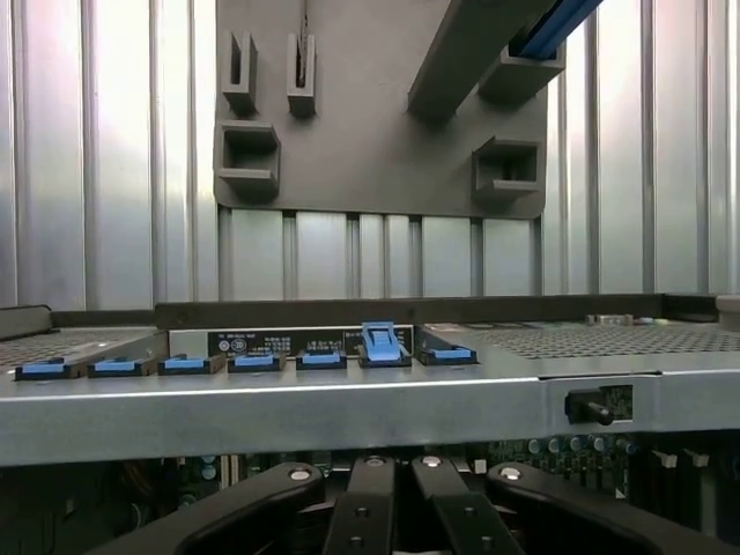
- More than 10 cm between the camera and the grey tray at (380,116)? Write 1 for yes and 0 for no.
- 1
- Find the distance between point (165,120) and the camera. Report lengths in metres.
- 0.282 m
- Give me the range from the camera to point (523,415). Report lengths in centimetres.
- 12.3 cm
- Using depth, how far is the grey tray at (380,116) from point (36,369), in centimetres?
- 22.9 cm
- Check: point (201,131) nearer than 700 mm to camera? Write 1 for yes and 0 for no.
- 1
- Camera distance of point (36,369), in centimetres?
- 13.3 cm
